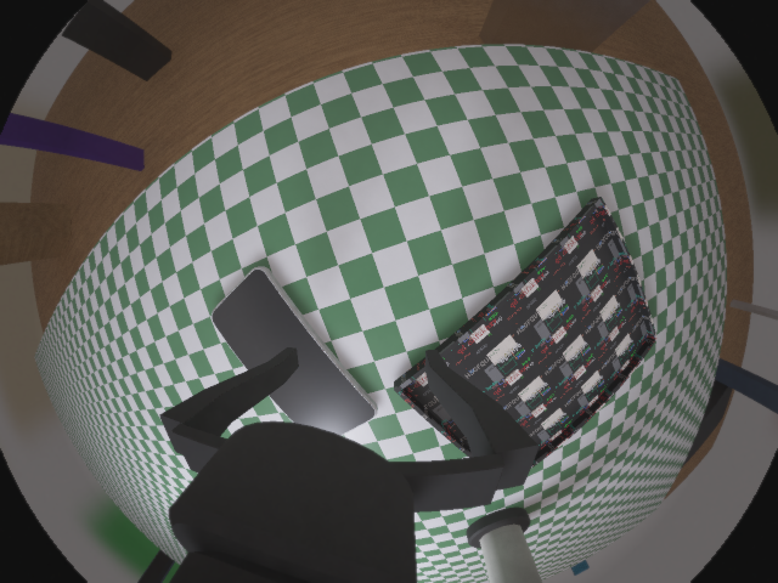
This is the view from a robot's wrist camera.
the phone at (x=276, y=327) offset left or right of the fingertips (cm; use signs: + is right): -6.9
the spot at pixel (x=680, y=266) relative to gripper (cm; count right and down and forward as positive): 38.2, -7.1, 4.0
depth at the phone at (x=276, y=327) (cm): 18.7
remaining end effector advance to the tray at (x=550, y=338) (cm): 3.5
